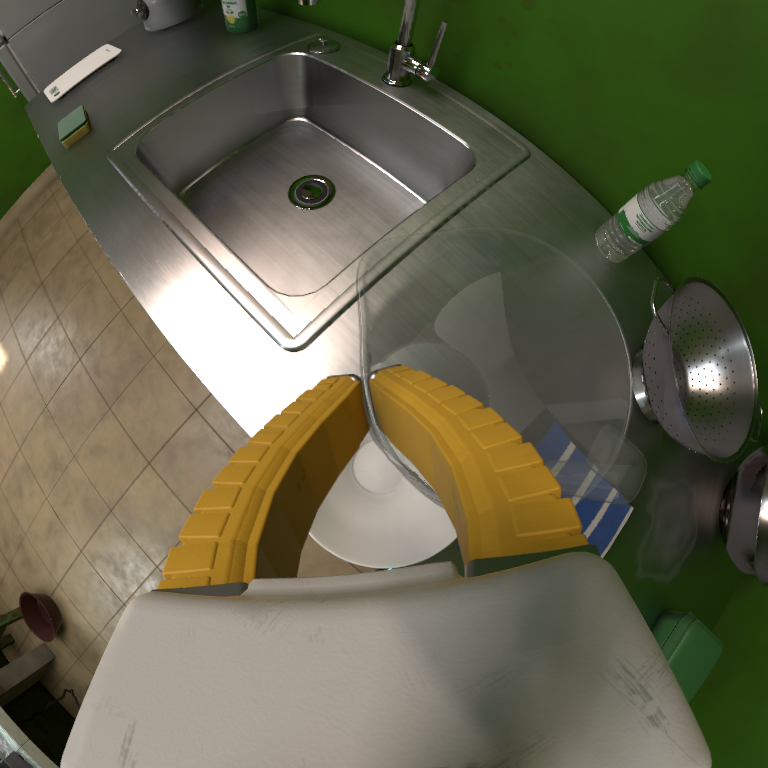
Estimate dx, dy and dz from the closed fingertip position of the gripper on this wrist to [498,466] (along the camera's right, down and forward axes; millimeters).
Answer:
(35, 13, -86)

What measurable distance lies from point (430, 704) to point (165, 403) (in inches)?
56.94

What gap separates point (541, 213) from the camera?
44.7 centimetres

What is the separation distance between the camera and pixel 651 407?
36.2 cm

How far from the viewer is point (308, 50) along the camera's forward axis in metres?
0.466

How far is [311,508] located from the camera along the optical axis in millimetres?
114

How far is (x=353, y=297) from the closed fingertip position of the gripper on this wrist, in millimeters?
244

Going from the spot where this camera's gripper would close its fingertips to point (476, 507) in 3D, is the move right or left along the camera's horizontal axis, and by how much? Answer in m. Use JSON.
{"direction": "right", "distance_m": 0.027}

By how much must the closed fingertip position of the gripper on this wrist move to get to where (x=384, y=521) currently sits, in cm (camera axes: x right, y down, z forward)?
(0.7, 12.3, 15.4)

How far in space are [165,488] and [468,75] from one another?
1.525 meters

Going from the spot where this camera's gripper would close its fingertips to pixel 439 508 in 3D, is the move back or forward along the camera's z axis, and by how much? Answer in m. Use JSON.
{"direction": "forward", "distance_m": 0.147}

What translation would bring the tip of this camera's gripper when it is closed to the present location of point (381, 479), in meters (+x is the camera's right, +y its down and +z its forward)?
(0.004, 0.090, 0.187)

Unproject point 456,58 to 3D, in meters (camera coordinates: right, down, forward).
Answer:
(0.125, -0.562, 0.426)

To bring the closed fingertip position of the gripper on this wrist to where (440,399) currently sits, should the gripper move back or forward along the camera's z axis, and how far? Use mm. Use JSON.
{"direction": "back", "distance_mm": 47}

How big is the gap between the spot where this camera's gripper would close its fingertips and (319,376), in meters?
0.214

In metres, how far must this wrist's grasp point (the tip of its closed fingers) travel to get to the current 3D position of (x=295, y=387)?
0.218

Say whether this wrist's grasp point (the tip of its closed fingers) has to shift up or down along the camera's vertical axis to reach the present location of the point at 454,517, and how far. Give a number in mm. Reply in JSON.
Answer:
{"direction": "down", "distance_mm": 32}

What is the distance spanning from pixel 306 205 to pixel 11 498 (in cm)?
196.5

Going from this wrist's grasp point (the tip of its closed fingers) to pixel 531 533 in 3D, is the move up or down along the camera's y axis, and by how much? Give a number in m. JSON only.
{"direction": "down", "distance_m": 0.022}

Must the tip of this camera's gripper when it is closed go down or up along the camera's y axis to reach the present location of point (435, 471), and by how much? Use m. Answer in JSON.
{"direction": "down", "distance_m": 0.021}
